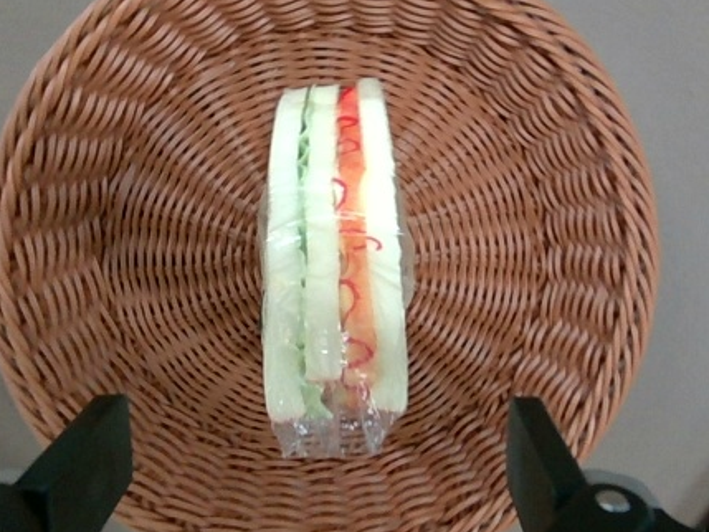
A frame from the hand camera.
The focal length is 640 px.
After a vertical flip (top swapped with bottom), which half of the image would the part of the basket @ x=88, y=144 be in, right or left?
left
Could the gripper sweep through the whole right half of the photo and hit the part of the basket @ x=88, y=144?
no
